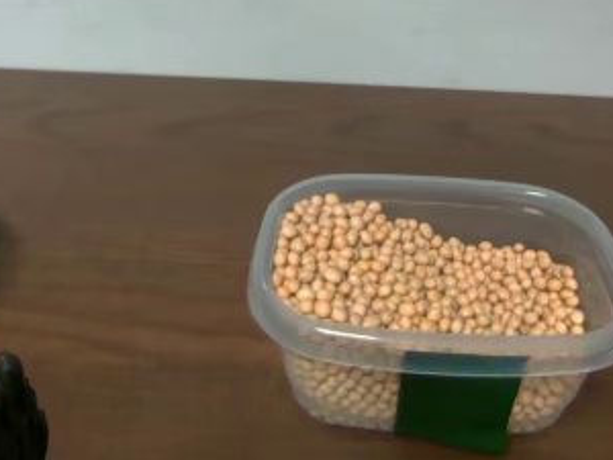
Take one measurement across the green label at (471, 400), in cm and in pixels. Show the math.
True span ≈ 4.7 cm
Endpoints: (399, 392), (512, 406)
Apparent span = √((512 - 399)² + (406 - 392)²) = 114 px
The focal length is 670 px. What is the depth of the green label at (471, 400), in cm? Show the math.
Distance = focal length · true span / apparent span = 670 · 4.7 / 114 = 27.6 cm
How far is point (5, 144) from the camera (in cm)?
49.0
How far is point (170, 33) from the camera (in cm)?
59.4
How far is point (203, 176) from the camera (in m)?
0.467
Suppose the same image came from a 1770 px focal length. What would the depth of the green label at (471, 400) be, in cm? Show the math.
Distance = focal length · true span / apparent span = 1770 · 4.7 / 114 = 73.0 cm
